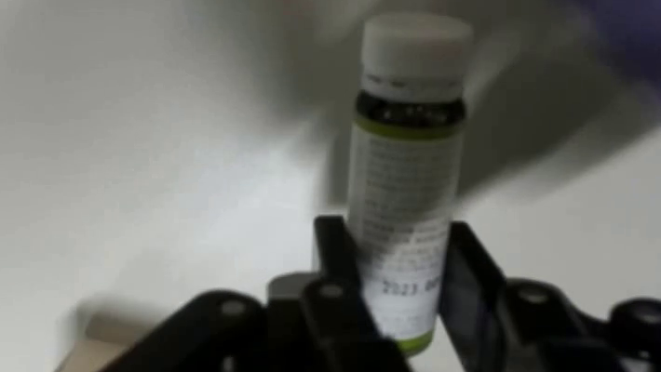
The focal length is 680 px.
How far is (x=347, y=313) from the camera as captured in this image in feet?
0.396

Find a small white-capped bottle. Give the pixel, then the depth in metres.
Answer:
(405, 176), 0.146 metres

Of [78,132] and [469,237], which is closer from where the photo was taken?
[469,237]

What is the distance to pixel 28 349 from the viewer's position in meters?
0.218

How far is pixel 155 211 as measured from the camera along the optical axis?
0.194m

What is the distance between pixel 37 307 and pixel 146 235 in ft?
0.155

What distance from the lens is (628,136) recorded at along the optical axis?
18.5 centimetres

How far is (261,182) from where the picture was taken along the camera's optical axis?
0.190m

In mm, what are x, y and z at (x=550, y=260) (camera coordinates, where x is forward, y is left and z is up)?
(202, -62, -21)

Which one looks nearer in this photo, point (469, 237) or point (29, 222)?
point (469, 237)

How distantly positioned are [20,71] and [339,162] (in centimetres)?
8.9

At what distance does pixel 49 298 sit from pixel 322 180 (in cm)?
9.6

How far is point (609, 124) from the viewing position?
0.183 metres

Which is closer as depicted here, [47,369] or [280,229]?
[280,229]

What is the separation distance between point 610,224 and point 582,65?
0.157 ft

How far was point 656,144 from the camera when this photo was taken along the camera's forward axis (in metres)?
0.186

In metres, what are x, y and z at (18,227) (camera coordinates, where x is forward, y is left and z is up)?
(0.197, 0.093, -0.012)

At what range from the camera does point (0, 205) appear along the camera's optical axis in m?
0.193
